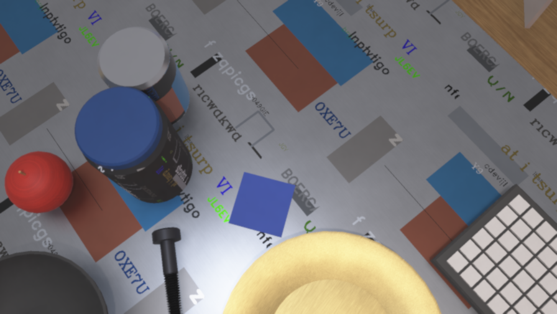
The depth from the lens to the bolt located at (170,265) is 51 centimetres.
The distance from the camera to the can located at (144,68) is 48 centimetres.
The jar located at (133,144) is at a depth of 42 centimetres.
